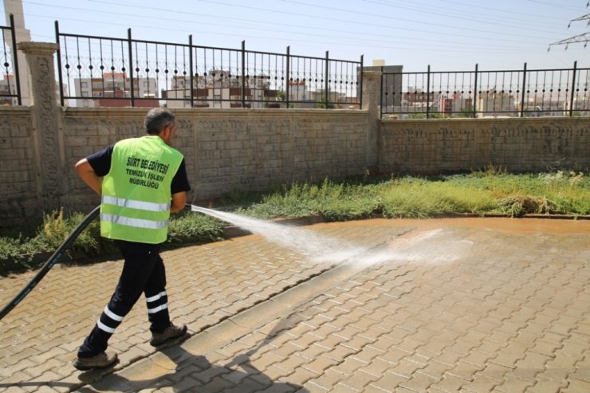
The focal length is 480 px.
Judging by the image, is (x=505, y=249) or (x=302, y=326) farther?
(x=505, y=249)

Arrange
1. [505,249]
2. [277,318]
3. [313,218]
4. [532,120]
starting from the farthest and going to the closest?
[532,120], [313,218], [505,249], [277,318]

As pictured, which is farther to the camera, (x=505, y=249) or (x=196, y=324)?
(x=505, y=249)

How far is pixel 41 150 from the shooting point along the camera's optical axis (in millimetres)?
8258

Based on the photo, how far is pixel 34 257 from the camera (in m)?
6.65

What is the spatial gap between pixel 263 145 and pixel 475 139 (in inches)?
273

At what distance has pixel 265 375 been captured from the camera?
3.90m

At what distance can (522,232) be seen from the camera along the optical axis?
353 inches

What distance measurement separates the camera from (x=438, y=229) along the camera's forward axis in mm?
9078

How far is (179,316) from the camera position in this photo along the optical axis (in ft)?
16.4

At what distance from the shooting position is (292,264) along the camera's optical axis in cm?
679

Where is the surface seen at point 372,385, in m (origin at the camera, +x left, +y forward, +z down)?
(-0.60, 3.76, 1.47)

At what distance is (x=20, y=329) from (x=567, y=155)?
49.0 ft

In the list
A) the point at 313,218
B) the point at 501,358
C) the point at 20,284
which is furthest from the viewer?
the point at 313,218

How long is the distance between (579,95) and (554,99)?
73 cm

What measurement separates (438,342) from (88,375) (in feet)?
9.94

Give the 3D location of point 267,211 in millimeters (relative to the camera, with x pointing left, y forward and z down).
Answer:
(542, 9539, 299)

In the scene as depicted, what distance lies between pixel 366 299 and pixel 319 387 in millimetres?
1937

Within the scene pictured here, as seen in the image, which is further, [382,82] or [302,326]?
[382,82]

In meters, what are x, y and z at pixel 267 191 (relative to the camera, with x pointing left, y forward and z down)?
(0.66, 11.59, -0.11)

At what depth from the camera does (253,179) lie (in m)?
11.6

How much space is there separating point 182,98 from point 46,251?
483 cm

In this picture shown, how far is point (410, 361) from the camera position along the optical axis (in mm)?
4121
